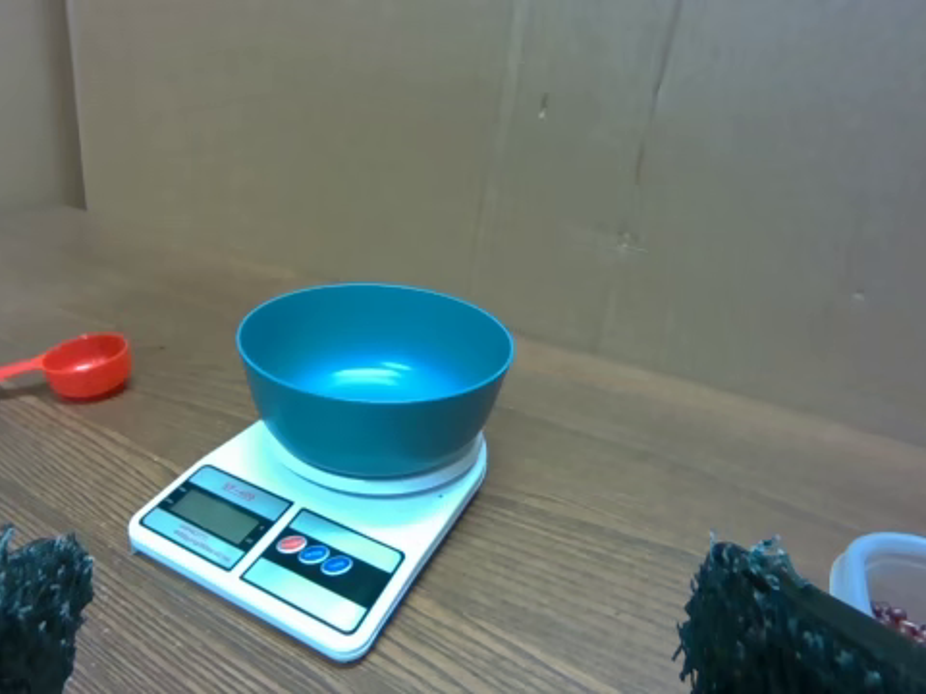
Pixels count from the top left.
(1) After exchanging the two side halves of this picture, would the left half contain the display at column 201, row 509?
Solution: no
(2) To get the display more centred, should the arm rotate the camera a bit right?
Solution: no
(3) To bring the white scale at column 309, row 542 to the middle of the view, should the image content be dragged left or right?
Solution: right
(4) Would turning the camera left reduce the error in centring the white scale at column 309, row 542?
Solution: yes
